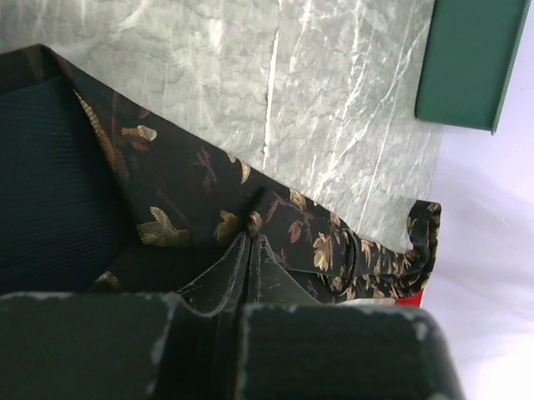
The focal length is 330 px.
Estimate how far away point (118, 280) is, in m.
0.096
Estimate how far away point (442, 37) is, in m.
0.354
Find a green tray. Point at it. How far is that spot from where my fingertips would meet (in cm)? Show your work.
Where the fingertips would meet: at (252, 241), depth ~ 14.9 cm
Green tray: at (476, 33), depth ~ 33.4 cm
Forward = object depth - fingertip depth = 33.4 - 14.9 = 18.5 cm
Right of the fingertips ~ 22.3 cm
Down from the fingertips ~ -19.2 cm
Distance = sqrt(forward**2 + right**2 + down**2) = sqrt(18.5**2 + 22.3**2 + (-19.2)**2) = 34.8 cm
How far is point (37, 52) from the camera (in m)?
0.072
